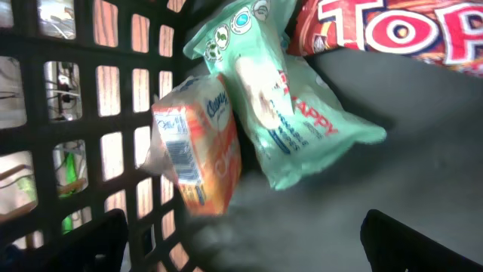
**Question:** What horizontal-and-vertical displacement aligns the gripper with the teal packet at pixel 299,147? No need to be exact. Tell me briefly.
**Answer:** 0.03 meters right and 0.01 meters up, then it's aligned.

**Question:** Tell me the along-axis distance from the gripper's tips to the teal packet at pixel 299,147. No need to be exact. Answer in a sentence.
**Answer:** I'd say 0.05 meters.

